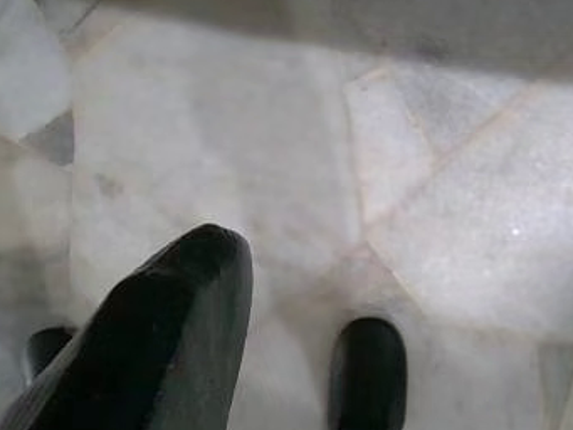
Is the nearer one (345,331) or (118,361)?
(118,361)

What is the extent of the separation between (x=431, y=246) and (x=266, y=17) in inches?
10.72

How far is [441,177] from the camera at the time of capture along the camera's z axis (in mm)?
631

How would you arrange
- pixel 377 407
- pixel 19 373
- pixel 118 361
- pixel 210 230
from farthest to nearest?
pixel 19 373 > pixel 377 407 > pixel 210 230 > pixel 118 361

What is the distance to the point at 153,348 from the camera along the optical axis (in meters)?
0.067

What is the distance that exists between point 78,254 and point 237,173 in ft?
0.578

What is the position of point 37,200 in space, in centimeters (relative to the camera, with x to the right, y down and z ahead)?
(-24.2, -1.4, 70.6)

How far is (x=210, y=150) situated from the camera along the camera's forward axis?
0.674 metres

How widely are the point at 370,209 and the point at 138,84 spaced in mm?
259

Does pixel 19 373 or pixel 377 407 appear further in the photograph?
pixel 19 373

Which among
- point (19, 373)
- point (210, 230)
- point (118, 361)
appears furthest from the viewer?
point (19, 373)

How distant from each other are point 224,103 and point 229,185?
8.0 centimetres

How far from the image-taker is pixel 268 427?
2.152 feet

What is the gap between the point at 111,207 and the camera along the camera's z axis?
69.1 cm

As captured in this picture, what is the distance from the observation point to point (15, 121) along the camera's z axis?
71.3cm

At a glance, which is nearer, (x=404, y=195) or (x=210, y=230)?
(x=210, y=230)

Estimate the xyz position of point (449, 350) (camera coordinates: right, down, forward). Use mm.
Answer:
(152, 126, 624)

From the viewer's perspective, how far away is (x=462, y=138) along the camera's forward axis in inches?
24.70

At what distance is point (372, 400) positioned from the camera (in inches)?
23.47

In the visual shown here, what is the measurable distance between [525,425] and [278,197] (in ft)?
1.029

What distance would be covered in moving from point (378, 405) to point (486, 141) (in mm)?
260

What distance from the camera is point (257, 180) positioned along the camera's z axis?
2.181ft

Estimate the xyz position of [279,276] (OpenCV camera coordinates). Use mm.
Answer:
(-5, 58, 658)
